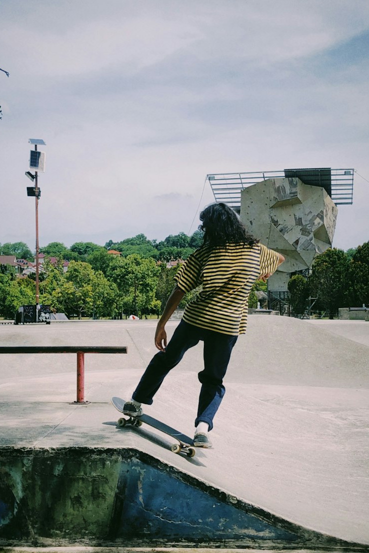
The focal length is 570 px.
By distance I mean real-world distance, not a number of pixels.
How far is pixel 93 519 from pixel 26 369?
30.0 ft

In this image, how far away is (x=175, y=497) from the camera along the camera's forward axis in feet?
10.3

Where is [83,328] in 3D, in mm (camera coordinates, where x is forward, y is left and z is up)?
(16433, 2937, -1508)

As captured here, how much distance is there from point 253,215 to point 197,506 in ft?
205

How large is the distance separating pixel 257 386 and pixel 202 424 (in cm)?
638

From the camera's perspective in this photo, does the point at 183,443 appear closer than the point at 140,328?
Yes

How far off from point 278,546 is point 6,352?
3.02 m

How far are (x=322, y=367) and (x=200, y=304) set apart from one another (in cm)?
971

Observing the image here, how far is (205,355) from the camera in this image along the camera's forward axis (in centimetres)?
380

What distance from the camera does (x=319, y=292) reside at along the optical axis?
48473mm

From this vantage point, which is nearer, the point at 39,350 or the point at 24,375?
the point at 39,350

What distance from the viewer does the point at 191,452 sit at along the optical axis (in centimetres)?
373

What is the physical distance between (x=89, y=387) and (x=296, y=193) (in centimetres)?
5855

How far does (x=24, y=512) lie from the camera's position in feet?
10.2

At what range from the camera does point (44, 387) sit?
6559 millimetres

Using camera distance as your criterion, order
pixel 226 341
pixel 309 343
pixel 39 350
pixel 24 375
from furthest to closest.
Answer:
pixel 309 343 > pixel 24 375 > pixel 39 350 > pixel 226 341

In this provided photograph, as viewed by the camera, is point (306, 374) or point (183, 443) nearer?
point (183, 443)

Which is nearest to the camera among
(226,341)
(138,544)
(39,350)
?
(138,544)

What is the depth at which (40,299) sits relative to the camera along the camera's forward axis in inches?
2246

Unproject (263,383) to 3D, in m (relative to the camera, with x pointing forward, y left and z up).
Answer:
(11.43, -1.58, -2.15)

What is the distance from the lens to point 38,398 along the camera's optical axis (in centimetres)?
551

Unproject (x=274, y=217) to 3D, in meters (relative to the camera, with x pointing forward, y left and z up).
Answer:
(64.39, -10.20, 6.68)

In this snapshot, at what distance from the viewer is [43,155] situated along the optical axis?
33107 millimetres
